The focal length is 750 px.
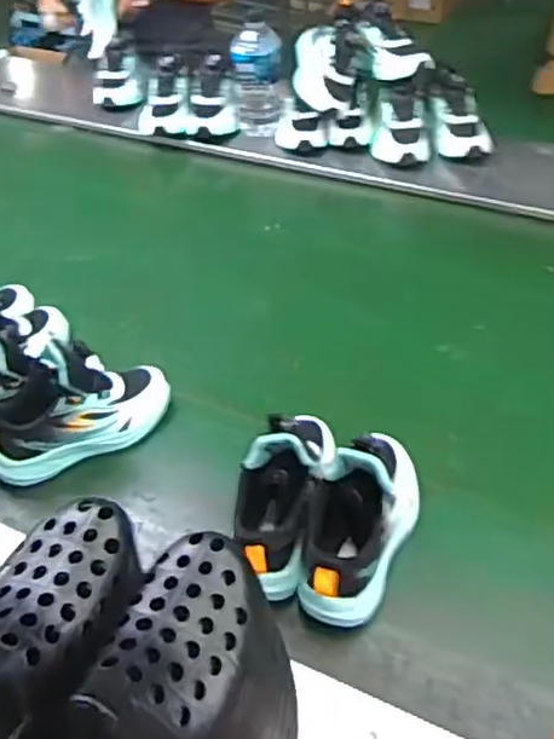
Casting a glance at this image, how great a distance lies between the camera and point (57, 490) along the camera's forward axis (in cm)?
78.7

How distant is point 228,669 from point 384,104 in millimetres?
976

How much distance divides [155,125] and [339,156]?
1.071ft

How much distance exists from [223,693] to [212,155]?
1.004 m

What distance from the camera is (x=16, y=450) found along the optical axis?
0.768 meters

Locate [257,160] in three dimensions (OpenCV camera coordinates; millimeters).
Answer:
(-34, -361, 1268)

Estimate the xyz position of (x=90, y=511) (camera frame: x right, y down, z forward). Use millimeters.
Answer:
(-124, 93, 508)

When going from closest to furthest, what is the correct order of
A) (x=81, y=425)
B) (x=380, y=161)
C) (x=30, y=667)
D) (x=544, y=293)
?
(x=30, y=667), (x=81, y=425), (x=544, y=293), (x=380, y=161)

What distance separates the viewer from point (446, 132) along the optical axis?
1188mm

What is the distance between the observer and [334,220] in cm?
130.7

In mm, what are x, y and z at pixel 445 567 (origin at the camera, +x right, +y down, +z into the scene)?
(157, 183, 709)

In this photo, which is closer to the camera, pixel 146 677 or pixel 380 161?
pixel 146 677

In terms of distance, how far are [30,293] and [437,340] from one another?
0.537 metres

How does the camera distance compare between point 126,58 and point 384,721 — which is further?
point 126,58

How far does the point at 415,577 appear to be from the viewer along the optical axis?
0.705 meters

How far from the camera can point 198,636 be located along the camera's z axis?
1.524 feet

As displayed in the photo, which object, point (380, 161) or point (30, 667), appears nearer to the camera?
point (30, 667)

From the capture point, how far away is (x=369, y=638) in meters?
0.664

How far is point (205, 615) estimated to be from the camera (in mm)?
473

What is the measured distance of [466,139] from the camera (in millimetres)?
1185

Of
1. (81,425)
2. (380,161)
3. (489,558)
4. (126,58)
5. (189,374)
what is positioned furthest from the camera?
(126,58)

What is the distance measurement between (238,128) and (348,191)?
0.220 m

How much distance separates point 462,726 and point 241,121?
3.270 feet
